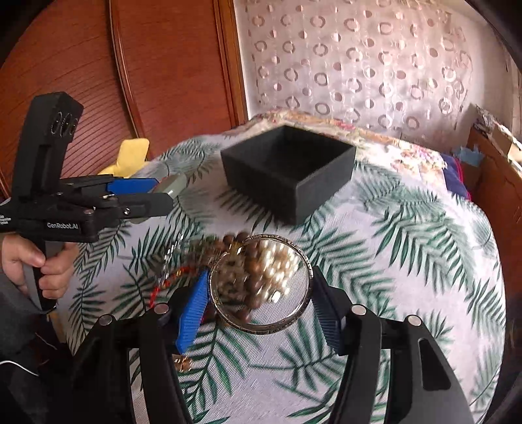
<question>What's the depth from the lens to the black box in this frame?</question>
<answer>29.6 cm.</answer>
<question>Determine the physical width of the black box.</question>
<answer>15.5 cm.</answer>
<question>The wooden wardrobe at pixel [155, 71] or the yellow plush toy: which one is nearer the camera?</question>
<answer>The yellow plush toy.</answer>
